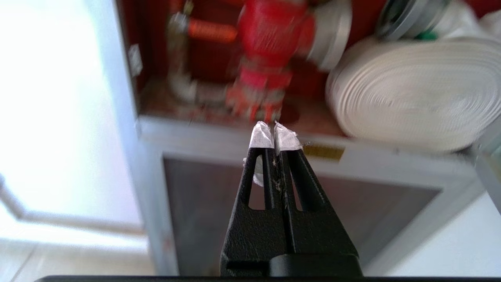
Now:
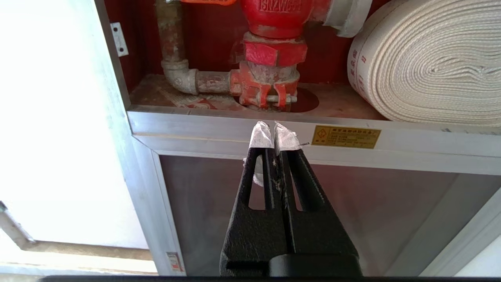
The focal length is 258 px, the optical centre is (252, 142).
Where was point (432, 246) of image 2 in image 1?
[384, 240]
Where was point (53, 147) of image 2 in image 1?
[56, 131]
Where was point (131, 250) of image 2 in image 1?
[121, 228]
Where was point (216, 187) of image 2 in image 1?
[208, 182]
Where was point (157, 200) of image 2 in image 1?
[155, 189]
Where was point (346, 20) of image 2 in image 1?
[324, 60]
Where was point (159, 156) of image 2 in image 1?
[162, 155]
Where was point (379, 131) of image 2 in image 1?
[344, 148]
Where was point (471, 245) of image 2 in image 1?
[414, 240]
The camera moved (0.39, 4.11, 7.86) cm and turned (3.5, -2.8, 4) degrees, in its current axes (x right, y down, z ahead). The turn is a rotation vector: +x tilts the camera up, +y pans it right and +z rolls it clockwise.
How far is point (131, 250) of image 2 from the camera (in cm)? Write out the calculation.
Match in image 1: (121, 228)
Lens distortion: small
Without the rotation = (121, 228) rotated by (-3.5, 2.8, -4) degrees = (140, 252)
Parallax in x = 140 - 131 = 9 px, too small to triangulate
Estimated depth ≈ 101.6 cm
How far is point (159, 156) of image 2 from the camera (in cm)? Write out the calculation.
Match in image 1: (162, 155)
Lens distortion: small
Without the rotation = (162, 155) rotated by (-3.5, 2.8, -4) degrees = (177, 176)
Parallax in y = 176 - 156 = 20 px
Pixels from centre = 176 - 142 = 34 px
Depth = (focal length * move down - pixels from centre * move ahead) / parallax = (258 * 4.11 - 34 * 7.86) / 20 = (1060.38 - 267.24) / 20 = 793.14 / 20 = 39.7 cm
